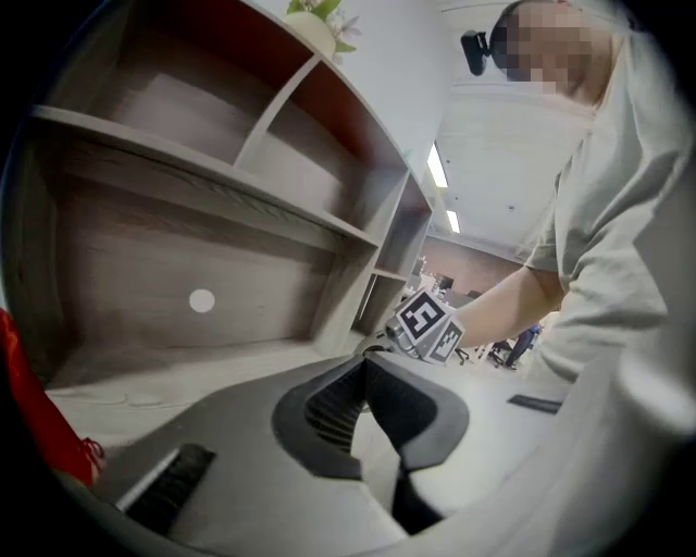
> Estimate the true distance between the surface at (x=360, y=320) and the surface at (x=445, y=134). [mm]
2468 mm
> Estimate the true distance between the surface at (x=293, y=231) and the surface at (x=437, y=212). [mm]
4406 mm
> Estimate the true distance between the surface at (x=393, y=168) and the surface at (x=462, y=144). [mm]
2279 mm
